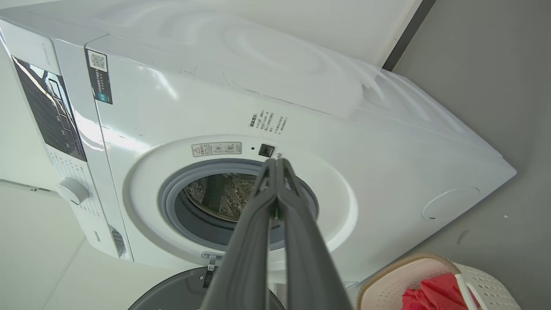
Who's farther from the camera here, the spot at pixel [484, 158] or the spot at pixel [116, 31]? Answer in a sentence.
Between the spot at pixel [484, 158] and the spot at pixel [116, 31], the one lying at greater depth is the spot at pixel [484, 158].
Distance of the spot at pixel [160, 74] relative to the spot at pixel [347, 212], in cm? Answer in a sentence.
Measured point to point, the spot at pixel [347, 212] and the spot at pixel [160, 74] are 43 cm apart.
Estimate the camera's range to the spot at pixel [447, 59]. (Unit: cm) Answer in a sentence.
In this image, the depth of the spot at pixel [447, 59] is roughly 61 cm.
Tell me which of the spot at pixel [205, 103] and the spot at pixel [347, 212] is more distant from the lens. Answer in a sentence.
Checking the spot at pixel [205, 103] against the spot at pixel [347, 212], the farther from the camera turns out to be the spot at pixel [347, 212].
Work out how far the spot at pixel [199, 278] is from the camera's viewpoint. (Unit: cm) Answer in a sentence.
The spot at pixel [199, 278] is at a depth of 55 cm.
